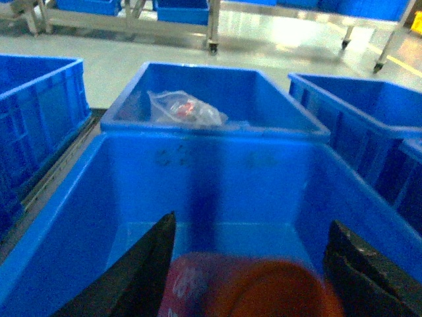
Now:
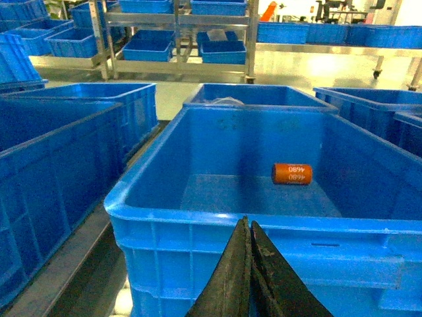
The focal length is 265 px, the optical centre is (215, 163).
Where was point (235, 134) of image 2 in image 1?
[184, 171]
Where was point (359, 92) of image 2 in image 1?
[340, 82]
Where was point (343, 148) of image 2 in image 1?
[341, 212]
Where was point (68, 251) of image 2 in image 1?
out of view
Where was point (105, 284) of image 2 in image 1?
out of view
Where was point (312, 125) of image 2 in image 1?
[295, 159]
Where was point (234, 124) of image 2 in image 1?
[182, 158]
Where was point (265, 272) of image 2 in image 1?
on the gripper
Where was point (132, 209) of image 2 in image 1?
out of view
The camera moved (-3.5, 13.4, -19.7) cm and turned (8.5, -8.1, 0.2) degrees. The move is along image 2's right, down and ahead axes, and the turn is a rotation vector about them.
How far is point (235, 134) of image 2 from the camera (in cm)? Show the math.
Same point in image 1: (184, 171)
Lens distortion: small
Corrected for the turn = (184, 171) rotated by (-8.5, 8.1, -0.2) degrees = (222, 211)
Parallax in y = 211 - 134 = 77 px
Pixels from centre = 211 - 163 = 48 px
Depth = (focal length * move down - pixels from centre * move ahead) / parallax = (265 * 13.4 - 48 * (-19.7)) / 77 = (3551 - (-945.6)) / 77 = 4496.6 / 77 = 58.4 cm
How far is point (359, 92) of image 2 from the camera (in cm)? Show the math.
Same point in image 1: (340, 82)
Lens distortion: small
Corrected for the turn = (340, 82) rotated by (-8.5, 8.1, -0.2) degrees = (384, 118)
Parallax in y = 118 - 92 = 26 px
Pixels from centre = 118 - 163 = -45 px
Depth = (focal length * move down - pixels from centre * move ahead) / parallax = (265 * 13.4 - (-45) * (-19.7)) / 26 = (3551 - 886.5) / 26 = 2664.5 / 26 = 102.5 cm
